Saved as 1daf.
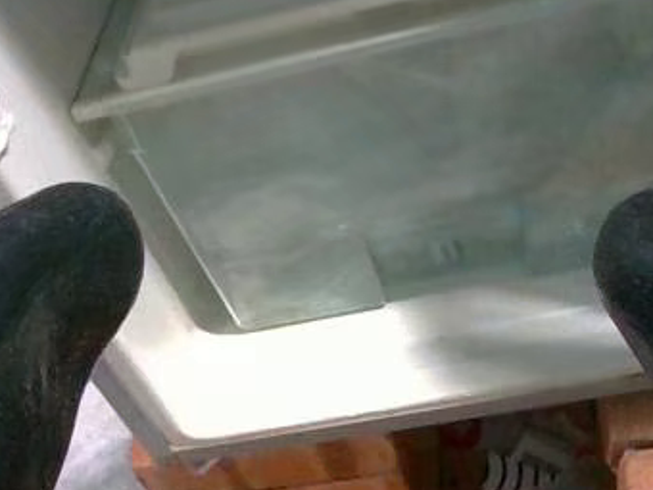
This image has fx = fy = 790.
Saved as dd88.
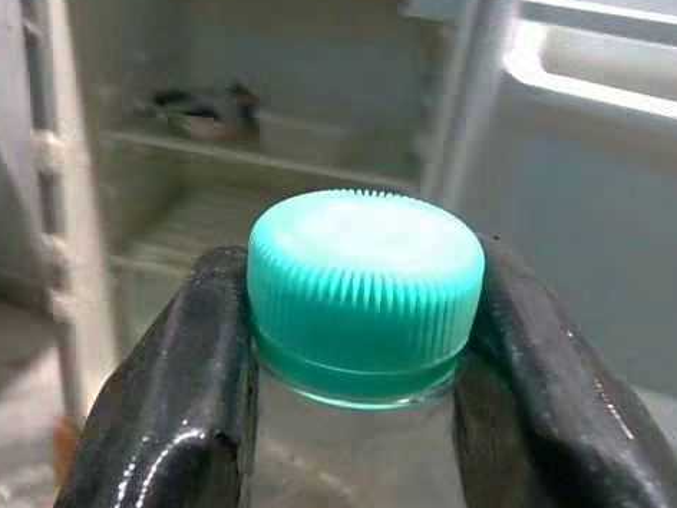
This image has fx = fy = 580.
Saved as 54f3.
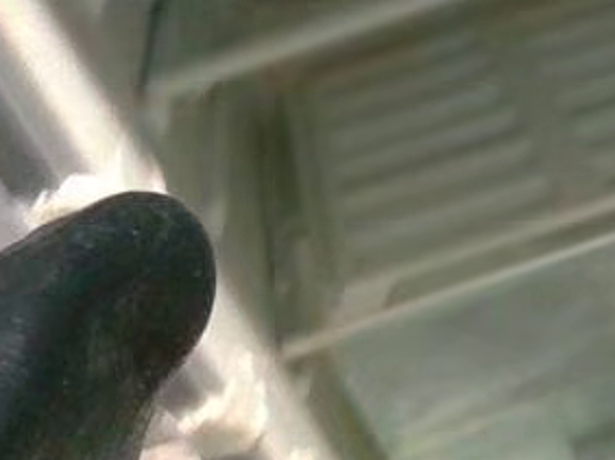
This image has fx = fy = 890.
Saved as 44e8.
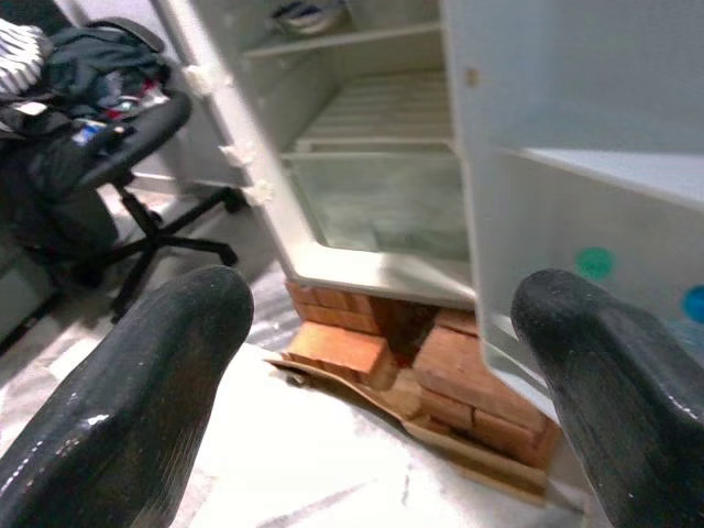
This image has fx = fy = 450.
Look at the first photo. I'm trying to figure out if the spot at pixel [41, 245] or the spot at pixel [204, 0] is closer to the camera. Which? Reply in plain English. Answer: The spot at pixel [41, 245], by the look of it.
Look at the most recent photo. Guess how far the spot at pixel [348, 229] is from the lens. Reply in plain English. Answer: Approximately 87.9 cm.
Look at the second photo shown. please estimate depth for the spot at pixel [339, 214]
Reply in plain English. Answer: 7.9 cm.
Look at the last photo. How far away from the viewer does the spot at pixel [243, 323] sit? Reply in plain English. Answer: I'd say 9.6 cm.
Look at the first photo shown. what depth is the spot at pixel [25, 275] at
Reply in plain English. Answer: It's 7.4 cm away.
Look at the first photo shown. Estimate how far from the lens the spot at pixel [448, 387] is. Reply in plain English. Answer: That's 53.6 cm.
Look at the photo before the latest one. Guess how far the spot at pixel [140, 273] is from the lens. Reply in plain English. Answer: Looks like 8.8 cm.
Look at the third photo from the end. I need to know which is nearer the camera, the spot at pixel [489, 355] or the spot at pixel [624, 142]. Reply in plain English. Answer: It looks like the spot at pixel [489, 355] is nearer.
